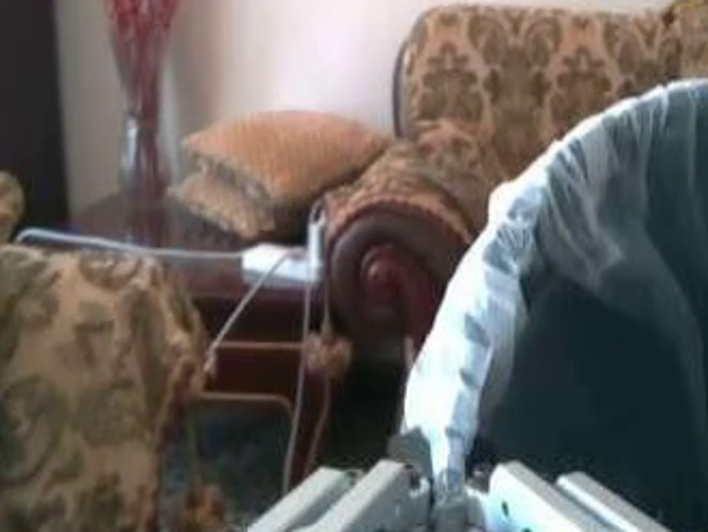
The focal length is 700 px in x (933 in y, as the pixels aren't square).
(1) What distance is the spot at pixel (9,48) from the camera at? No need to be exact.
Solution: 82 in
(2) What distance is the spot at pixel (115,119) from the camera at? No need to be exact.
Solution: 93 in
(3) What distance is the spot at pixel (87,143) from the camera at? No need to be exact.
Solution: 94 in
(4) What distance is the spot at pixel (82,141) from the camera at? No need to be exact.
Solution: 94 in
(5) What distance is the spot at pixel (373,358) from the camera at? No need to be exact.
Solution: 57 in
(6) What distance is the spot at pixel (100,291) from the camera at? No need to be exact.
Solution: 38 in
